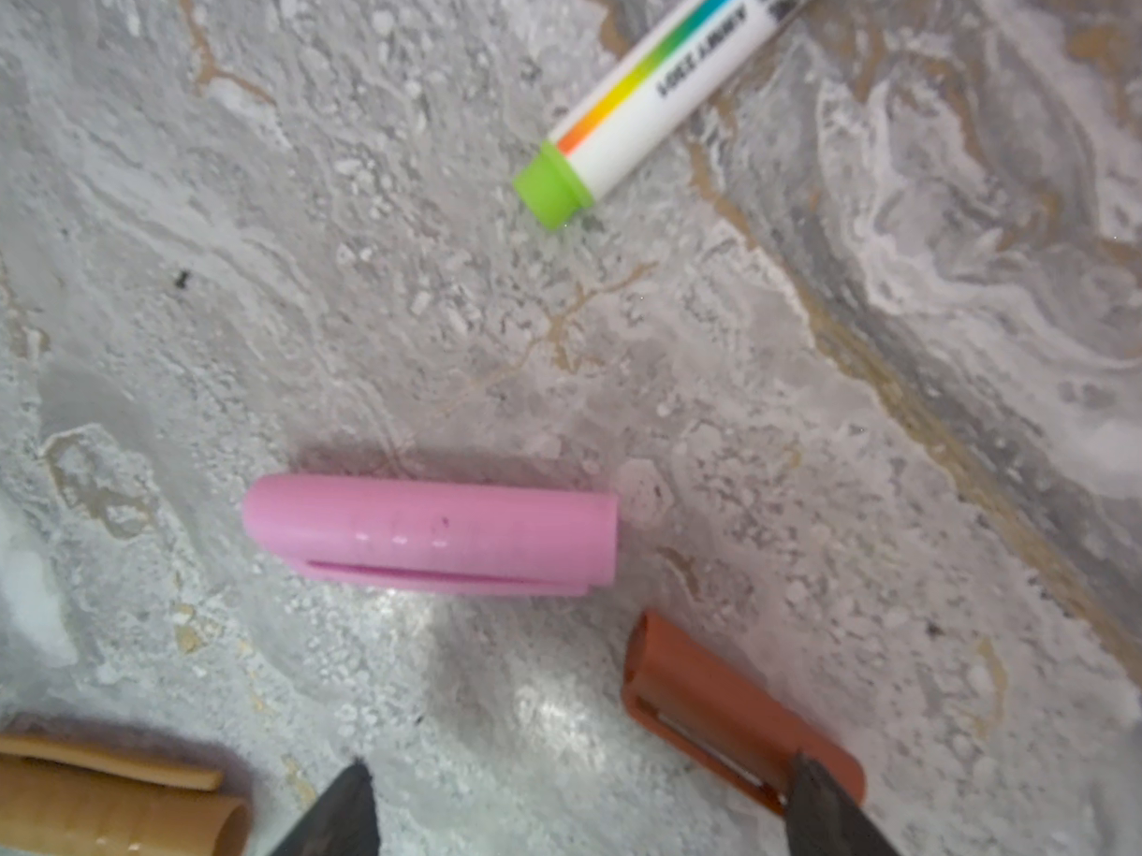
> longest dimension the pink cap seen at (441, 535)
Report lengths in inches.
2.3 inches
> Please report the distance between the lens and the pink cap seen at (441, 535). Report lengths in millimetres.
95 millimetres
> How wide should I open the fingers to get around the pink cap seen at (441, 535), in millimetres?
17 millimetres
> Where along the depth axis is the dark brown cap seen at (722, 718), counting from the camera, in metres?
0.097 metres
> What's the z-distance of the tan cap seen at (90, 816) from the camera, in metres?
0.112 metres
